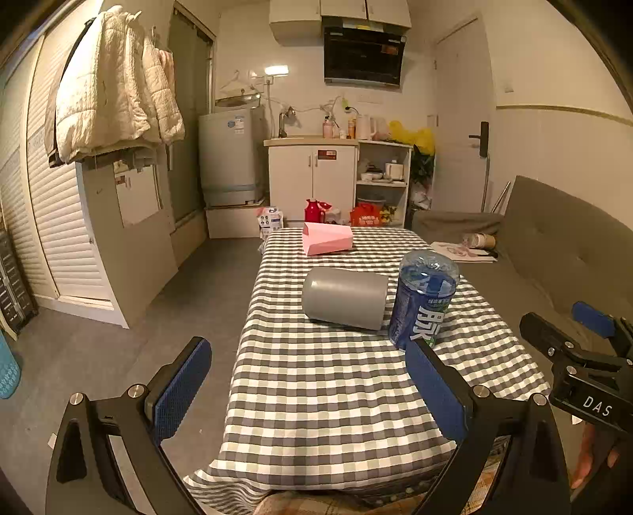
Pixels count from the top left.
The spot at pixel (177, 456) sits 49.4 cm from the camera.
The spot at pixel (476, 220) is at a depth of 103.5 cm.
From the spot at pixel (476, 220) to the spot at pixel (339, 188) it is 112.8 cm.
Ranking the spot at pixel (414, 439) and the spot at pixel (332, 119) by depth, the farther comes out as the spot at pixel (332, 119).
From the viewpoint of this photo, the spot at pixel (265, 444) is 17.0 cm away.
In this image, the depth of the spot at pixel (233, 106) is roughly 182.1 cm.
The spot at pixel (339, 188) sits 188.4 cm from the camera.
